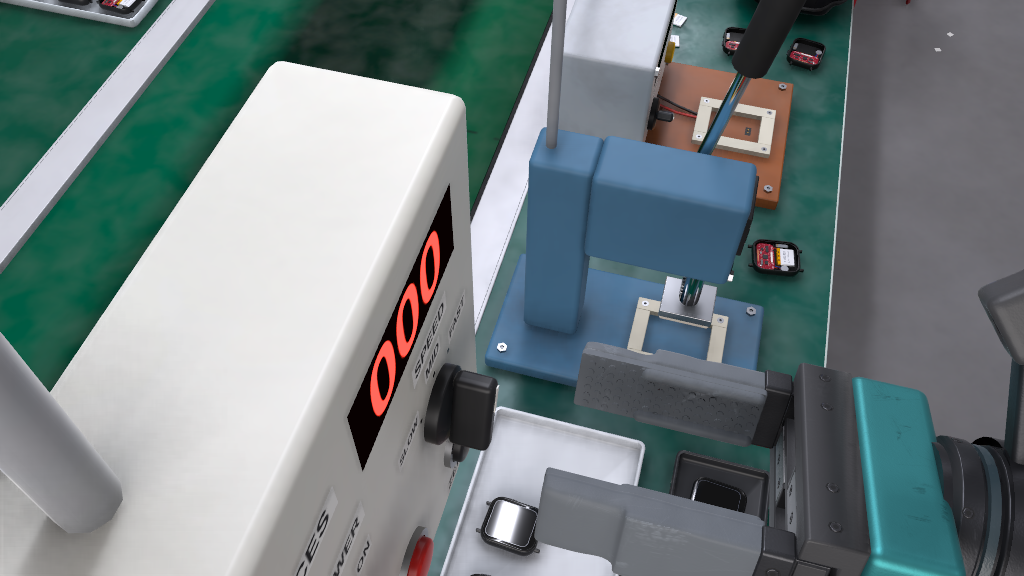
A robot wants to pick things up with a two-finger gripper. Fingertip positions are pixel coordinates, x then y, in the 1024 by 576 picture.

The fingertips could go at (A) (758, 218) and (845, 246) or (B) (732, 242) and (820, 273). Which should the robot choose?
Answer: B

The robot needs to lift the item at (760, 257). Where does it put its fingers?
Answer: [[775, 237], [775, 286]]

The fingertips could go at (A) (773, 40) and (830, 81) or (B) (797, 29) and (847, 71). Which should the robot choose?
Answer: A

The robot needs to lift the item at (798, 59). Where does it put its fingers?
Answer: [[777, 50], [831, 64]]

